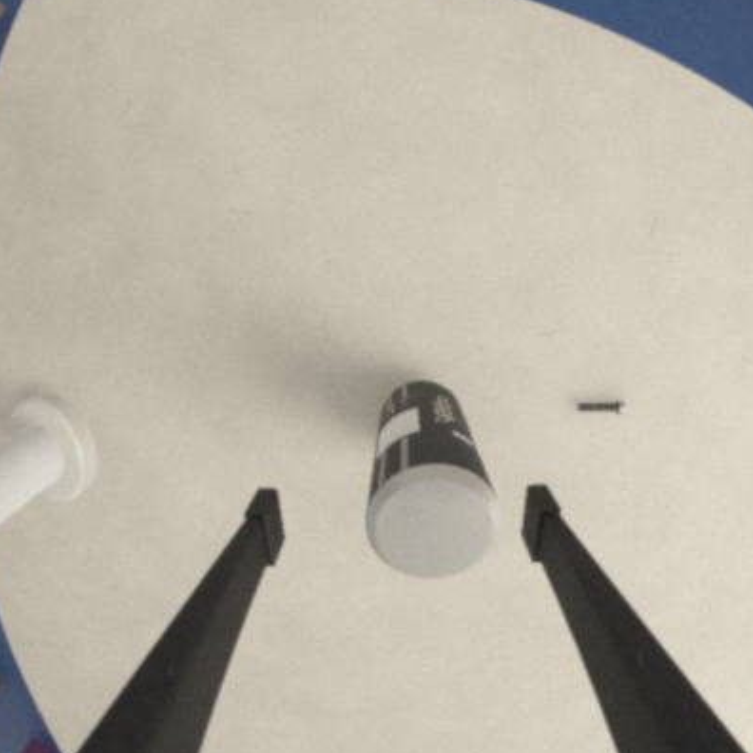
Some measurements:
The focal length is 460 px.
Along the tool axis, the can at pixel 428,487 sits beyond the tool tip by 0.8 inches.
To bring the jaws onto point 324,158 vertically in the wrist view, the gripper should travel 5.6 inches up.
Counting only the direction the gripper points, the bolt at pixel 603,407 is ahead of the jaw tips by 5.8 inches.
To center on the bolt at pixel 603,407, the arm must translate right.
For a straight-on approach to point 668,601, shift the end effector 9.7 inches to the right and 8.4 inches down.
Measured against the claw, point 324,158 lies left.
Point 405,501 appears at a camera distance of 6.4 inches.
